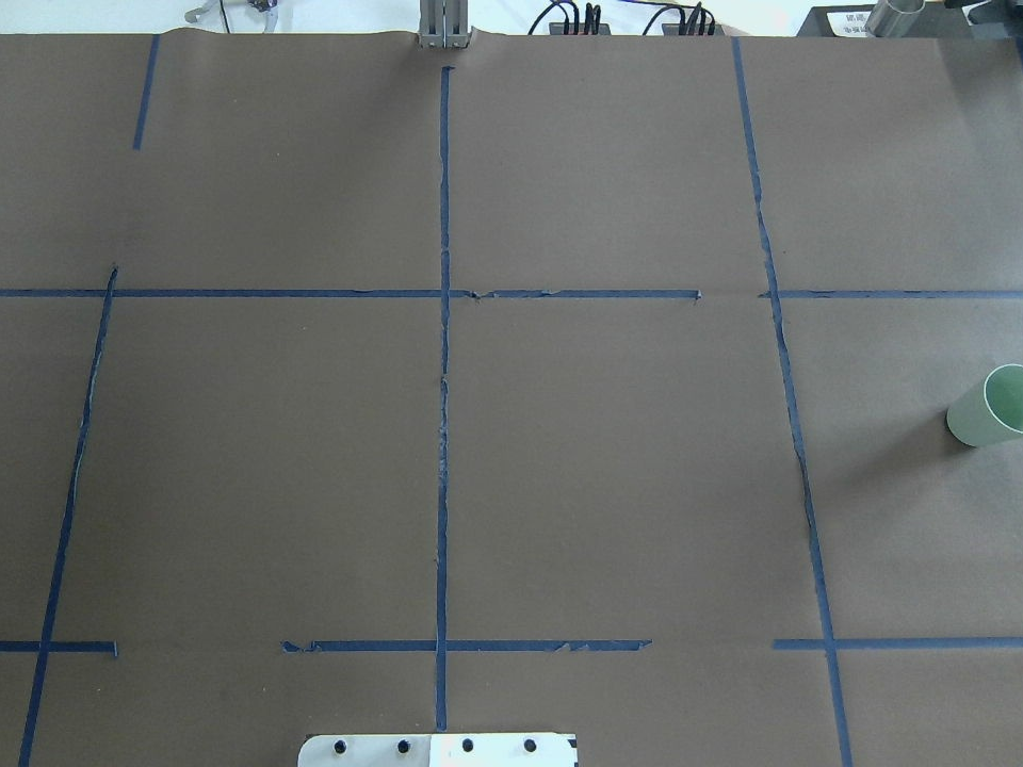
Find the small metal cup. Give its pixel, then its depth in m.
(889, 18), 1.073 m
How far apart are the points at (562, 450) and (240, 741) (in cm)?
44.3
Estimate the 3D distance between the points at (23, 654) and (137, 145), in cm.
62.8
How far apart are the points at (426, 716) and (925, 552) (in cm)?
55.7
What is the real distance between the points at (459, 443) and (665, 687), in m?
0.327
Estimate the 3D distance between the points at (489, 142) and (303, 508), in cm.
53.2
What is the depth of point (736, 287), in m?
0.904
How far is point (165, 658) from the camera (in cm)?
75.0
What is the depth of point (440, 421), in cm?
84.3
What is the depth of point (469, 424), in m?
0.841
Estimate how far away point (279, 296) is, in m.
0.898
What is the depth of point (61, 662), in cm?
74.7
